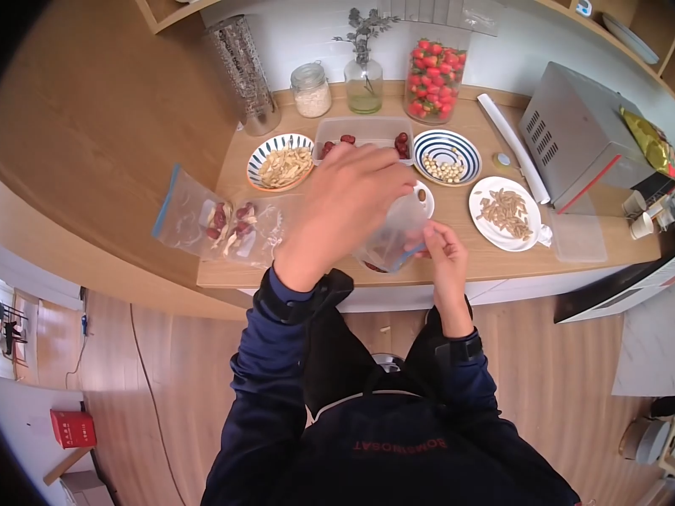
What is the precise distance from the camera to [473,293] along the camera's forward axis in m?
0.809

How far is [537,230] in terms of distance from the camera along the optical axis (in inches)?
17.84

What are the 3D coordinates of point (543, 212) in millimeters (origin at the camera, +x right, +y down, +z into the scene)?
(503, -100, 481)

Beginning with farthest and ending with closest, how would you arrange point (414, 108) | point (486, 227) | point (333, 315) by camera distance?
1. point (333, 315)
2. point (414, 108)
3. point (486, 227)

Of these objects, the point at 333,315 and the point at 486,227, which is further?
the point at 333,315

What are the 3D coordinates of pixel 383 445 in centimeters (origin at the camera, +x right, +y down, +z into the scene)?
(5.5, 25.8, 27.2)

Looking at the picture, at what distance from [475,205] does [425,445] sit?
1.563 ft

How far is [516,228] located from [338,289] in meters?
0.442

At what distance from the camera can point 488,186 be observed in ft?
1.694

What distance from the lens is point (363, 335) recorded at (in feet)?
4.063

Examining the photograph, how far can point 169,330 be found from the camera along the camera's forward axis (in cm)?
124.7

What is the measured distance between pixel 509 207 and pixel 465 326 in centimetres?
32.0

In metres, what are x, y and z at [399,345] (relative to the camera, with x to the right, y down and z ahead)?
(0.297, 0.452, 1.178)

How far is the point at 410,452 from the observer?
0.822 ft

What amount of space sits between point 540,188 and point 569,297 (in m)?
1.070

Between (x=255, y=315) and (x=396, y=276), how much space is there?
0.289 metres

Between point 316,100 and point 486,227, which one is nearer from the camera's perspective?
point 486,227

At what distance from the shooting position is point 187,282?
524 mm

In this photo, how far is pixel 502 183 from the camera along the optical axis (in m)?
0.513

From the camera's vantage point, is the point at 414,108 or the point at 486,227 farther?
the point at 414,108

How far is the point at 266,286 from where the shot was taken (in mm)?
265

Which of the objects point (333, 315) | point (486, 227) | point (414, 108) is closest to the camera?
point (486, 227)

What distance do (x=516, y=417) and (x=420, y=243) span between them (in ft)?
4.402
